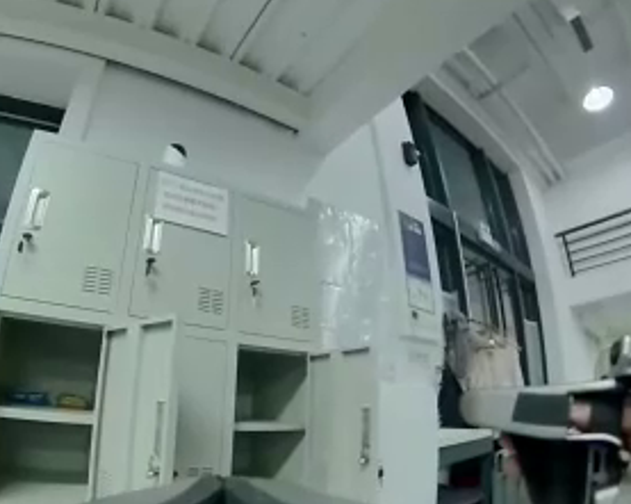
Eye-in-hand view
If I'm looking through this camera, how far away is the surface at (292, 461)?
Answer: 0.98 m
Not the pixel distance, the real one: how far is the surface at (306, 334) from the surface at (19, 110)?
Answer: 1.85 m
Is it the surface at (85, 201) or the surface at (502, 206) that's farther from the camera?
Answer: the surface at (502, 206)
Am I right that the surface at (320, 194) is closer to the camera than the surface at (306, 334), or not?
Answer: no
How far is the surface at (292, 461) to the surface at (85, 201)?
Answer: 0.98 m
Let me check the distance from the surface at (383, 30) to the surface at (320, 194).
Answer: 0.90 m
